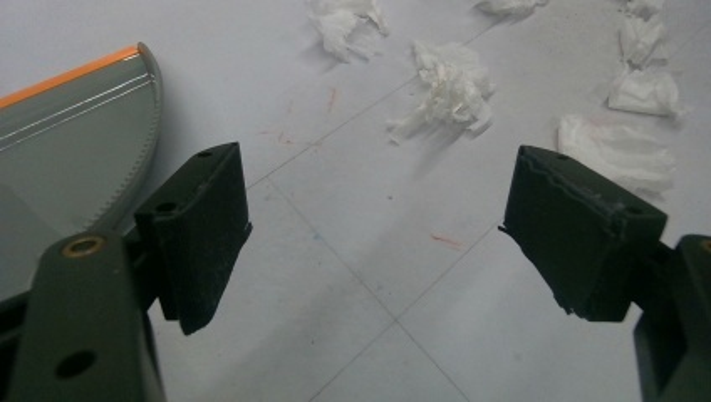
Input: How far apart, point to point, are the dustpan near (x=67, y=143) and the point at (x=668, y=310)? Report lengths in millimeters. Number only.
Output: 254
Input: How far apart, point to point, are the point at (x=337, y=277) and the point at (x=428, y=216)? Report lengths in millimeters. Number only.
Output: 50
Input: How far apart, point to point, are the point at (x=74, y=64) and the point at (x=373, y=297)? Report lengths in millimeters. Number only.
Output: 234
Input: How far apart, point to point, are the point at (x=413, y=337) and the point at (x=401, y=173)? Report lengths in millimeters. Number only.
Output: 78
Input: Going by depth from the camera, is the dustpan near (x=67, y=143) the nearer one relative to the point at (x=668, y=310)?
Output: no
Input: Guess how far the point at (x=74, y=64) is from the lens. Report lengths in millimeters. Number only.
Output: 226
